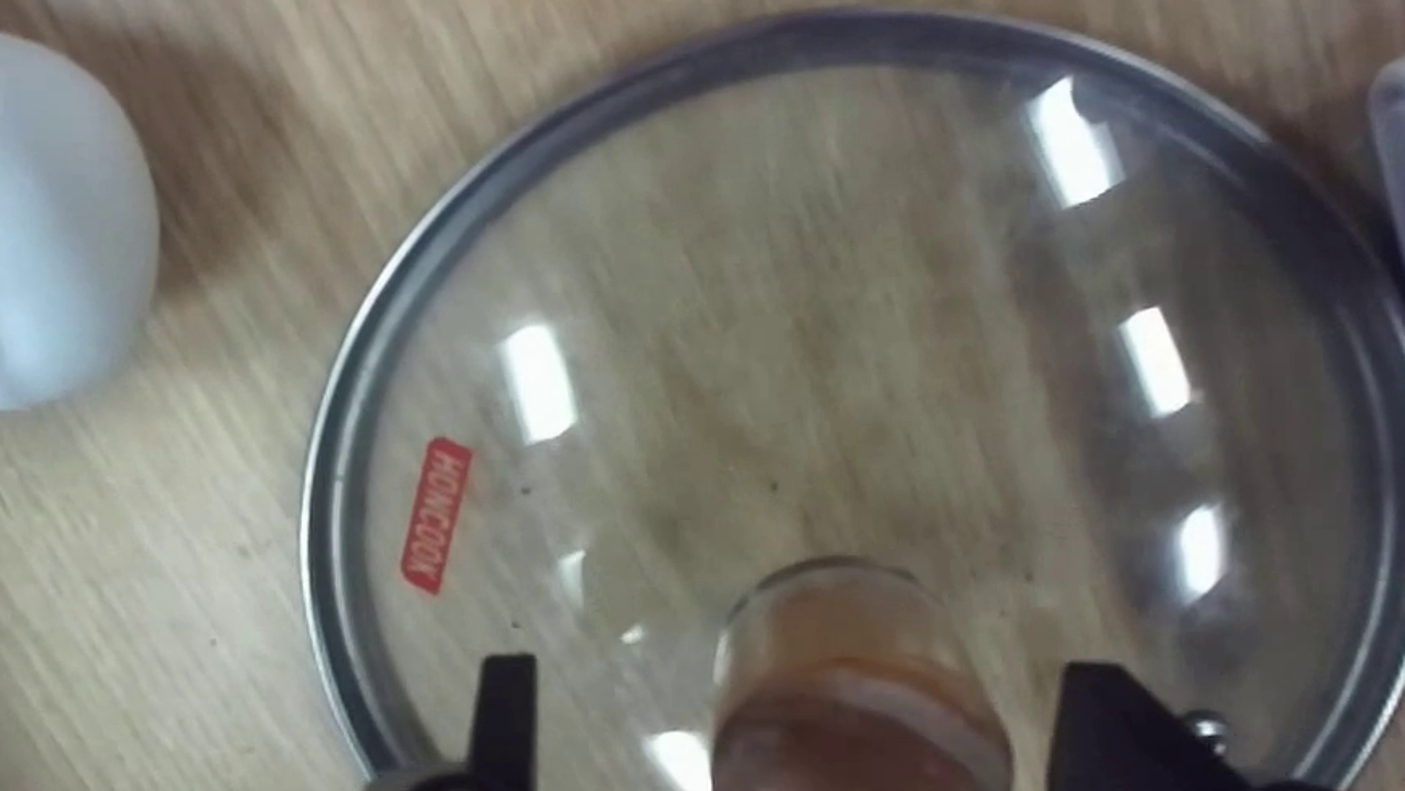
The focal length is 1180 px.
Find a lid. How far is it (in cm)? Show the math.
Position in the image: (892, 296)
Endpoints: (406, 244), (1382, 722)
Apparent span = √((1382 - 406)² + (722 - 244)²) = 1087 px
Real span ≈ 17.8 cm
Depth = focal length × real span / apparent span = 1180 × 17.8 / 1087 = 19.3 cm
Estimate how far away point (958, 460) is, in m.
0.193
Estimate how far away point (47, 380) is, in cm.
16.8
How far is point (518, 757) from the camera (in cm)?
13.2
